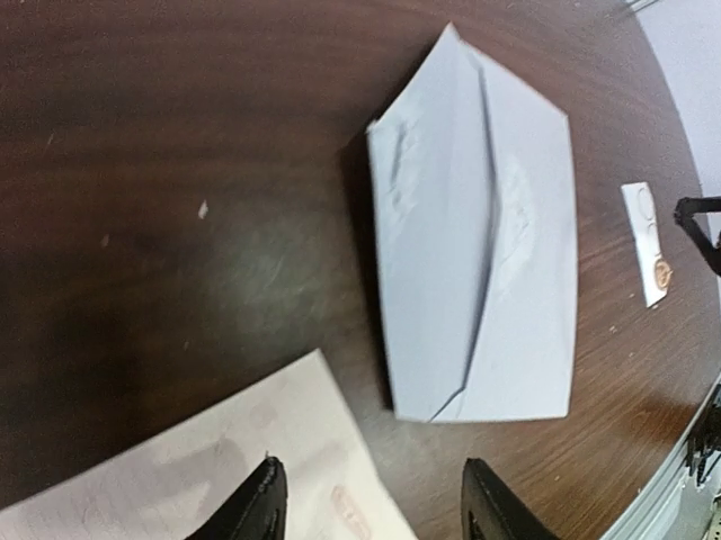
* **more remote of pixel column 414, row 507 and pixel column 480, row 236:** Pixel column 480, row 236
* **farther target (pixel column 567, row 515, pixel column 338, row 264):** Pixel column 567, row 515
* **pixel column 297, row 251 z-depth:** 14.7 cm
